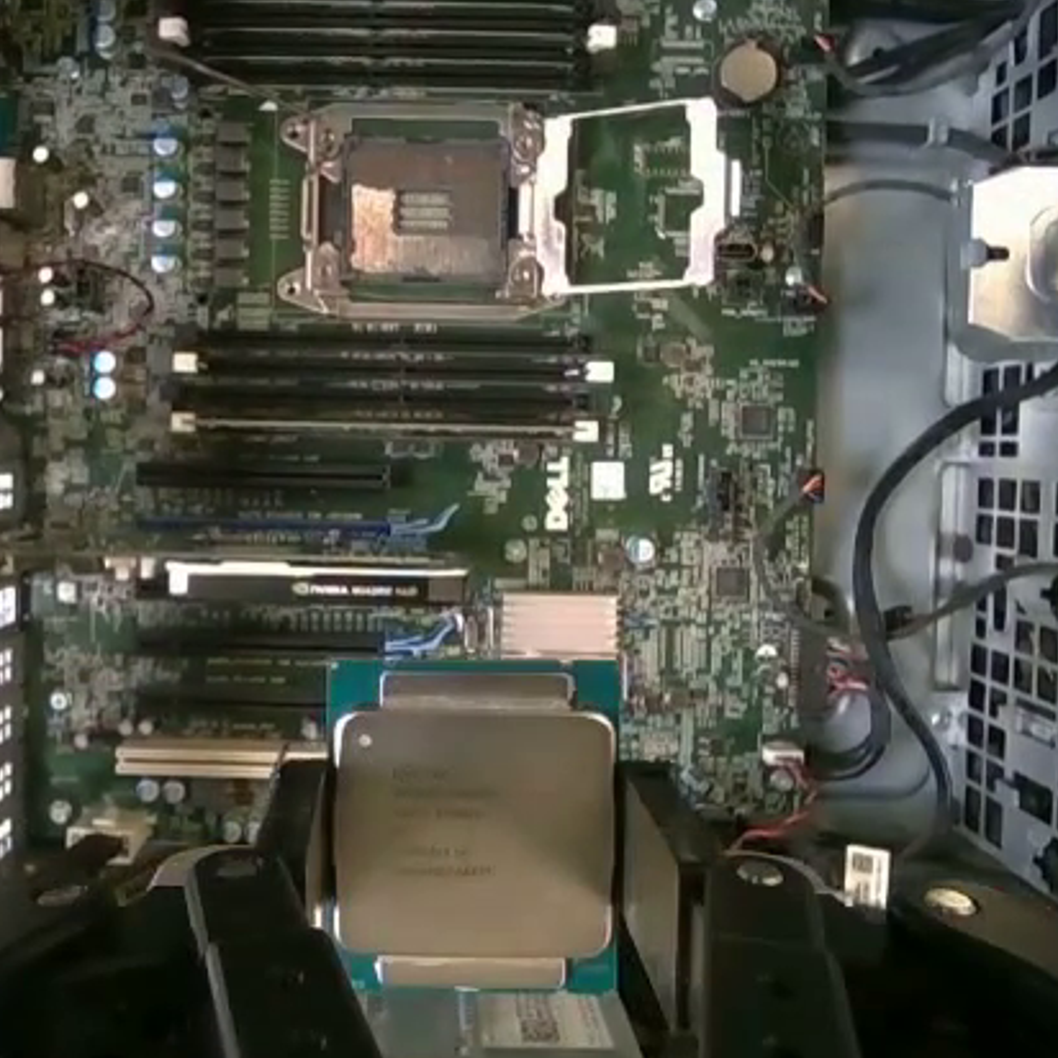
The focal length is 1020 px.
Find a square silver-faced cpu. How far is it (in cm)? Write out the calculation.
Position in the image: (476, 815)
Edges: (470, 984), (475, 709)
Size in the image = sqrt((475 - 470)^2 + (984 - 709)^2) = 275 px
Actual size ≈ 4.3 cm
Distance = focal length * actual size / size in the image = 1020 * 4.3 / 275 = 15.9 cm
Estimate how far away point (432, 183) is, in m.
0.361
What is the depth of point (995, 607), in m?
0.361
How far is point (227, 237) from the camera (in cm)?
36.1
